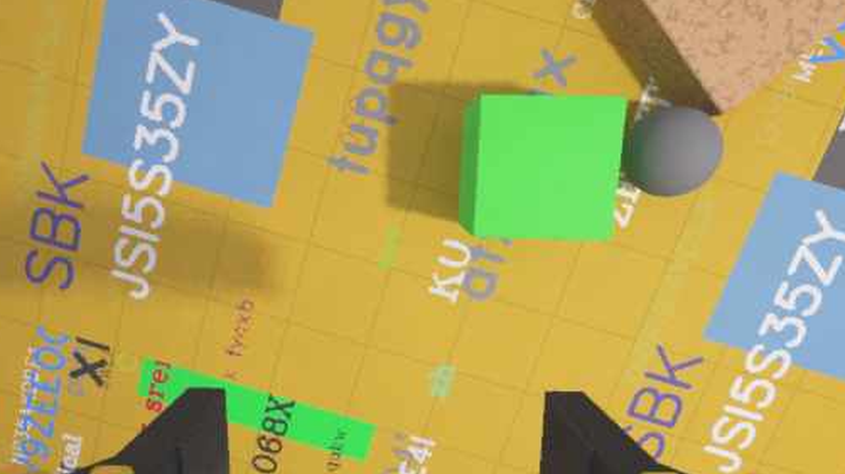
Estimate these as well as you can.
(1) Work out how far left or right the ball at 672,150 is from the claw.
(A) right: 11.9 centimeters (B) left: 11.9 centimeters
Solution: (A)
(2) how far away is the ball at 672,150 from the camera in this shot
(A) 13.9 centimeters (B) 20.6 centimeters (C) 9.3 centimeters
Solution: (B)
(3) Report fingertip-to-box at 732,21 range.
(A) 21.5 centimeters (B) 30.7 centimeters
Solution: (A)
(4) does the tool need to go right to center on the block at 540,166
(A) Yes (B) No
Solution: (A)
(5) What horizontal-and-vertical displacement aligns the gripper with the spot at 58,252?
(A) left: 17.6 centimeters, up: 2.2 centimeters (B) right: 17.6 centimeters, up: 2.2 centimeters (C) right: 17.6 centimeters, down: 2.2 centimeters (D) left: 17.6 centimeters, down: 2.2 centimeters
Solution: (A)
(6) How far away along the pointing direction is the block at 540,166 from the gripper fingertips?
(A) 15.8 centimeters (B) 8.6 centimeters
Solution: (B)
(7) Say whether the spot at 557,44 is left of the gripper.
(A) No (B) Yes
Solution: (A)
